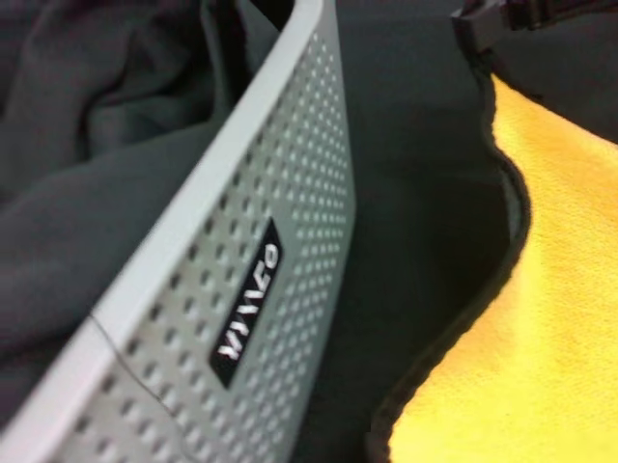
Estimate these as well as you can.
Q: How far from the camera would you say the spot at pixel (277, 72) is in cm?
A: 18.5 centimetres.
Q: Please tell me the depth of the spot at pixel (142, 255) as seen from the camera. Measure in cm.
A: The spot at pixel (142, 255) sits about 14.4 centimetres away.
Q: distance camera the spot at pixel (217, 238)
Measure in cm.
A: It's about 16.3 centimetres away.
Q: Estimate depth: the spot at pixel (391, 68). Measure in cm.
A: Approximately 38.6 centimetres.
